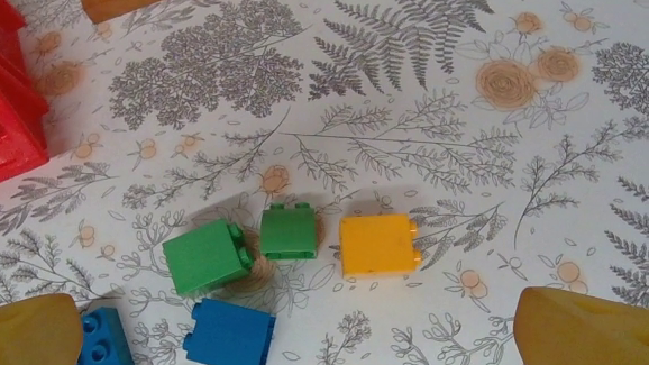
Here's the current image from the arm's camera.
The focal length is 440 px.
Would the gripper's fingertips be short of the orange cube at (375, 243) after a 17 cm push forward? no
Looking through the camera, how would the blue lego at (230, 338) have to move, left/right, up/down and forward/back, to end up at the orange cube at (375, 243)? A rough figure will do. 8 cm to the right / 5 cm up / 1 cm forward
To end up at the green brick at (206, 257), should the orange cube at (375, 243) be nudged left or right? left
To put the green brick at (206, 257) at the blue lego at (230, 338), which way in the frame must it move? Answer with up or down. down
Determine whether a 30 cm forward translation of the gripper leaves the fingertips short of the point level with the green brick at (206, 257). no
